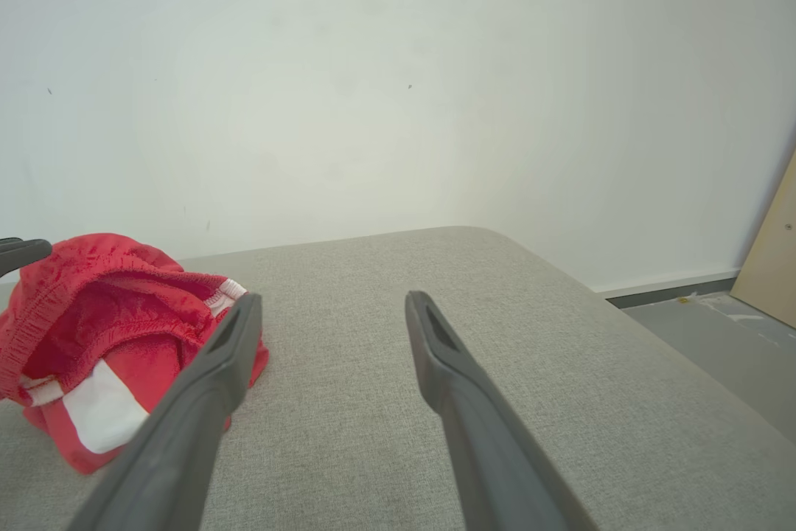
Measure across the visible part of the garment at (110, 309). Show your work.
Actual span ≈ 14.4 cm
Edges: (27, 418), (157, 249)
Span in the image = sqrt((157 - 27)^2 + (418 - 249)^2) = 213 px
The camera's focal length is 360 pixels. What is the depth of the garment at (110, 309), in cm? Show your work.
Depth = focal length * actual span / span in the image = 360 * 14.4 / 213 = 24.3 cm
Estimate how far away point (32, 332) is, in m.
0.21
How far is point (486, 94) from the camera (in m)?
0.64
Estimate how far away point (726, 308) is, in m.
0.86
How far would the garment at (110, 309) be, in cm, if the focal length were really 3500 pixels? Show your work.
Depth = focal length * actual span / span in the image = 3500 * 14.4 / 213 = 236.6 cm
